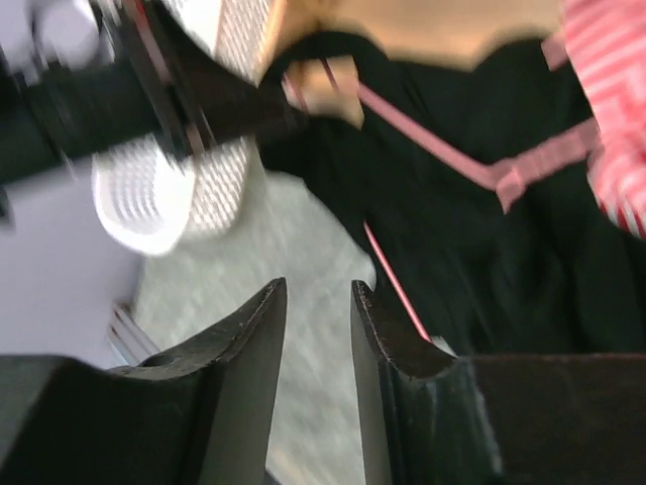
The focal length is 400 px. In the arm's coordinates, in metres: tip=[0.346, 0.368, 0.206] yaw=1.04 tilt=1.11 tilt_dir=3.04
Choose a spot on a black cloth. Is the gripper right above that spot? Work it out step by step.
Black cloth: at (543, 278)
Going straight down, the gripper lands at: (472, 281)
Error right in the picture ≈ 0.045 m
Error up in the picture ≈ 0.002 m
Picture right, in the arm's axes = (cos(yaw), sin(yaw)) = (cos(1.04), sin(1.04)) = (0.506, 0.862)
Picture up, in the arm's axes = (-sin(yaw), cos(yaw)) = (-0.862, 0.506)
Move = error right × picture right + error up × picture up = 0.045 × (0.506, 0.862) + 0.002 × (-0.862, 0.506) = (0.021, 0.040) m
New position = tip + move = (0.346, 0.368) + (0.021, 0.040) = (0.367, 0.408) m
Length of the move = √(0.021² + 0.040²) = 0.045 m
Lined up (within 0.02 m)? 0.045 ≥ 0.02, so no
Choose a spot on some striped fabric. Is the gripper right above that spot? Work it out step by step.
Striped fabric: at (602, 34)
Going straight down, the gripper lands at: (472, 281)
Error right in the picture ≈ 0.085 m
Error up in the picture ≈ 0.112 m
Picture right, in the arm's axes = (cos(yaw), sin(yaw)) = (cos(1.04), sin(1.04)) = (0.506, 0.862)
Picture up, in the arm's axes = (-sin(yaw), cos(yaw)) = (-0.862, 0.506)
Move = error right × picture right + error up × picture up = 0.085 × (0.506, 0.862) + 0.112 × (-0.862, 0.506) = (-0.054, 0.130) m
New position = tip + move = (0.346, 0.368) + (-0.054, 0.130) = (0.292, 0.498) m
Length of the move = √((-0.054)² + 0.130²) = 0.141 m
Lined up (within 0.02 m)? 0.141 ≥ 0.02, so no
